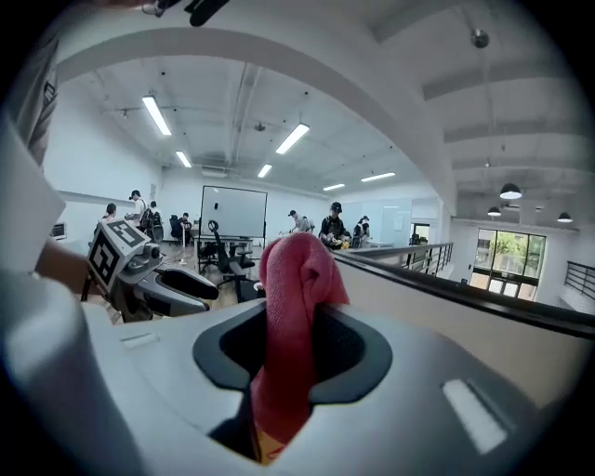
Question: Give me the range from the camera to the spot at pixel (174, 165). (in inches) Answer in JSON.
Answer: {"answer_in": 165.5}

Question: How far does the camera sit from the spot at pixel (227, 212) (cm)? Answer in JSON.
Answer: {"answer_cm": 242.3}

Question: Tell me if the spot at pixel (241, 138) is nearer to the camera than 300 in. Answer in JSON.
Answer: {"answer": true}

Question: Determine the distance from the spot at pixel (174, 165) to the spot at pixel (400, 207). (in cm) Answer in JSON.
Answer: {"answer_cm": 884.1}

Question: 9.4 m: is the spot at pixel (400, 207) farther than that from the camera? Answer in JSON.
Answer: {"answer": false}

